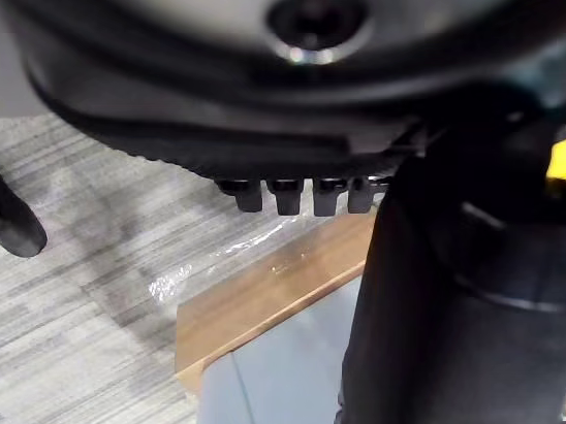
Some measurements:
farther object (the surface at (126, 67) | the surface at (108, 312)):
surface at (108, 312)
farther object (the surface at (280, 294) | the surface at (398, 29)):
surface at (280, 294)
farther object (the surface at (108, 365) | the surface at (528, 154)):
surface at (108, 365)
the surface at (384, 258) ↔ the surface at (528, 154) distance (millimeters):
24
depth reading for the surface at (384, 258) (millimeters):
49
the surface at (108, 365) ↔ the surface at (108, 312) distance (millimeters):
177
